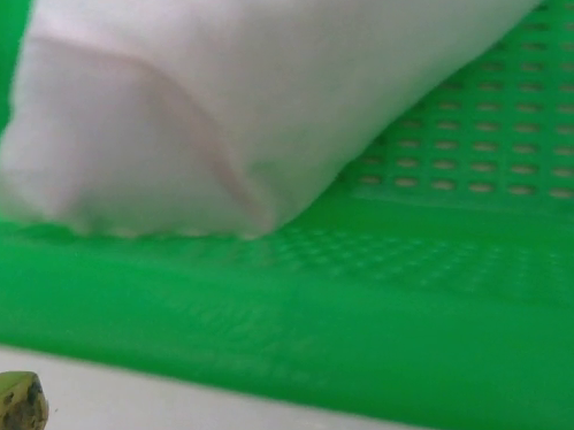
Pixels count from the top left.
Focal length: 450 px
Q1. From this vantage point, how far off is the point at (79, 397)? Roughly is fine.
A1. 17cm

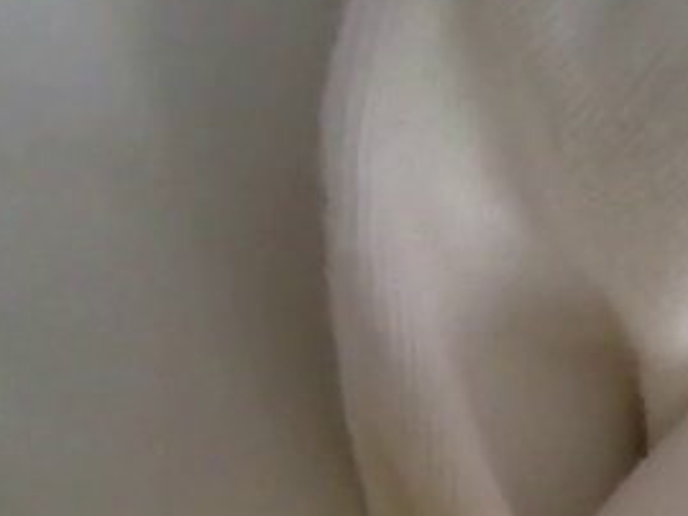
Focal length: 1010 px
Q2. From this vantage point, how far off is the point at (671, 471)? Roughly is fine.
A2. 8cm

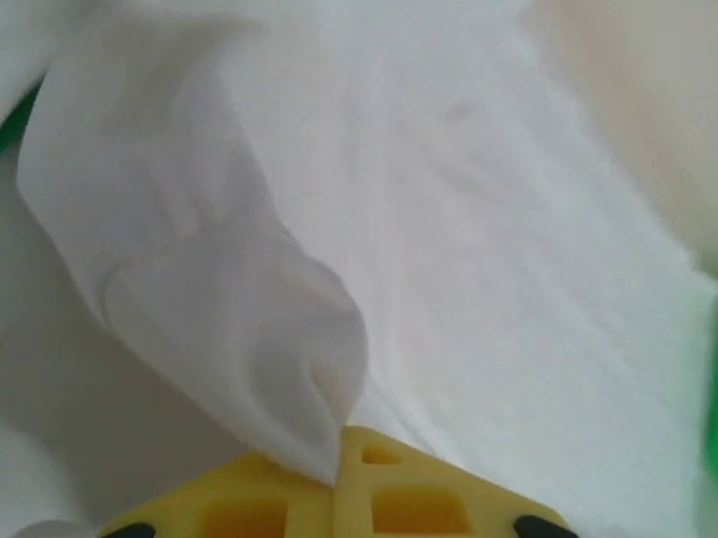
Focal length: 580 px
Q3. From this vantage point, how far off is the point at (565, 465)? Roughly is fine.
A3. 44cm

